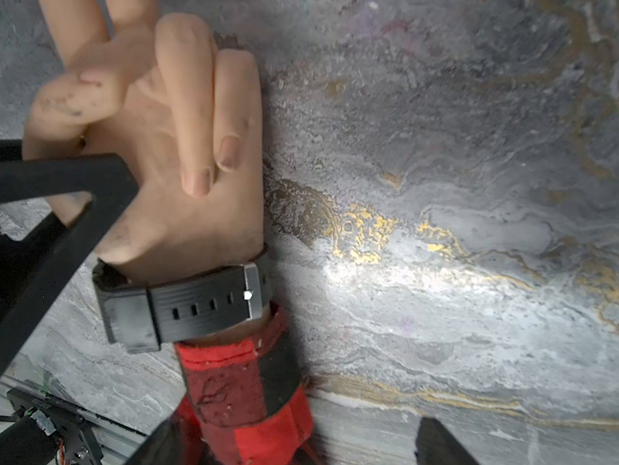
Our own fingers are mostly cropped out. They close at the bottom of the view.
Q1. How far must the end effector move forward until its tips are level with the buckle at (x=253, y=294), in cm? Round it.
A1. 7 centimeters

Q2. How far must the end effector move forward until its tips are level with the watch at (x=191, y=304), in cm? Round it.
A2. 6 centimeters

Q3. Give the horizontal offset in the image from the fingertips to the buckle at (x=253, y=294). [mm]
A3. left 23 millimeters

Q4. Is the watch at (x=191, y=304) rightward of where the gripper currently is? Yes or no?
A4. no

